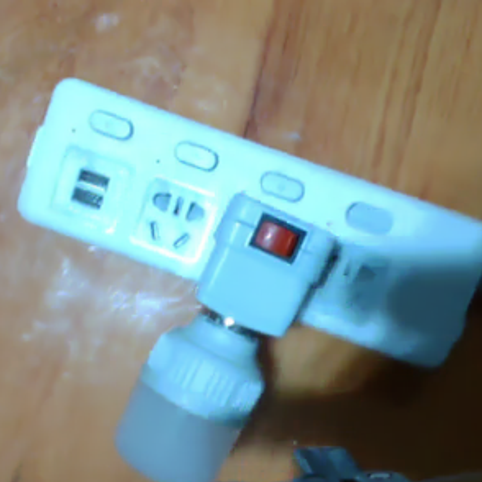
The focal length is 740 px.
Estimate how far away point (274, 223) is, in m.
0.28
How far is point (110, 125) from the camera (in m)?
0.34
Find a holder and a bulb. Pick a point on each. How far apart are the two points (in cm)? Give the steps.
Holder: pixel (261, 269), depth ≈ 27.9 cm
Bulb: pixel (187, 402), depth ≈ 28.4 cm
Gap across the image ≈ 5.8 cm
Depth gap = 28.4 - 27.9 = 0.5 cm
Total distance = sqrt(gap across the image^2 + depth gap^2) = sqrt(5.8^2 + 0.5^2) = 5.8 cm
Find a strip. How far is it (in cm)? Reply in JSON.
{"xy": [135, 164], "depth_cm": 34.3}
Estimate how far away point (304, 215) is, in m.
0.34
